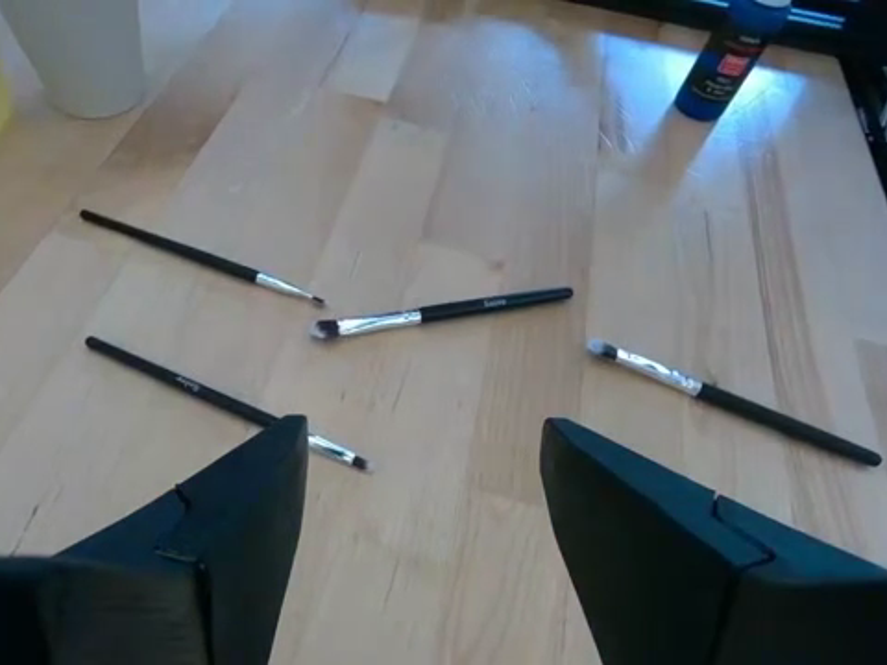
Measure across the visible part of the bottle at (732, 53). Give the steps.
Real span ≈ 3.2 cm
Edges: (709, 38), (752, 67)
Span in pixels = √((752 − 709)² + (67 − 38)²) = 52 px
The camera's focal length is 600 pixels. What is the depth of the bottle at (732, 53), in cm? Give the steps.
Distance from the camera = focal length × real span ÷ span in pixels = 600 × 3.2 ÷ 52 = 36.9 cm
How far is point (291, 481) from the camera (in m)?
0.09
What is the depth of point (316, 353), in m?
0.28
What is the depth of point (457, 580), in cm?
22.9
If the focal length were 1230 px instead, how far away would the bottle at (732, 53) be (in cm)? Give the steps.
Distance from the camera = focal length × real span ÷ span in pixels = 1230 × 3.2 ÷ 52 = 75.7 cm
